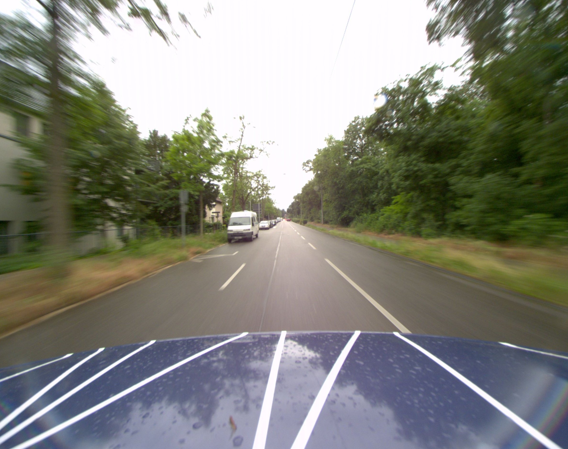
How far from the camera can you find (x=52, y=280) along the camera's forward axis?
4820 millimetres

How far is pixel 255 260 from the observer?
936 centimetres

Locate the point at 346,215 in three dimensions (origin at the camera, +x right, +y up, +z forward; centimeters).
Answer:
(1049, 149, 3639)

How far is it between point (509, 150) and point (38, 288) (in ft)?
81.2

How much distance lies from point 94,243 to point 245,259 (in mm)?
12538

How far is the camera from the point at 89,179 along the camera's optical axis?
10.9 m

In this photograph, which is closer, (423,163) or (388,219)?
(423,163)

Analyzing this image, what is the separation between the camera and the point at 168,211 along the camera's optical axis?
23963mm

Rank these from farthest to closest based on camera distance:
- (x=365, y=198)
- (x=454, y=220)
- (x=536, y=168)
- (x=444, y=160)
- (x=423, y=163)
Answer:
(x=365, y=198) → (x=444, y=160) → (x=423, y=163) → (x=454, y=220) → (x=536, y=168)

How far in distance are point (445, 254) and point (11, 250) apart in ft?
62.3

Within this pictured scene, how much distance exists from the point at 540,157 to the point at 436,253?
8.84m

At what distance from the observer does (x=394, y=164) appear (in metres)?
18.8

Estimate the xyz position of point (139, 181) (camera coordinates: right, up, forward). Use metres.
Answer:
(-8.24, 2.46, 12.52)

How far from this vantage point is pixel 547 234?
8992 mm

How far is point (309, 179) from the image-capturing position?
257 feet

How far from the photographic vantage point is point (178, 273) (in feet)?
25.0

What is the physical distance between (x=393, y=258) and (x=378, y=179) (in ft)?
88.1

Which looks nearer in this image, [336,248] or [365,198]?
[336,248]

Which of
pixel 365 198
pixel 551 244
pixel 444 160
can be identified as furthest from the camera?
pixel 365 198

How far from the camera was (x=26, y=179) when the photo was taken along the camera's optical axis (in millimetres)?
10189

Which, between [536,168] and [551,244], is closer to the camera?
[551,244]

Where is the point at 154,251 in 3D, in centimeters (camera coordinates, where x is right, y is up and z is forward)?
(-537, -112, 912)

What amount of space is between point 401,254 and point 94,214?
57.1 feet
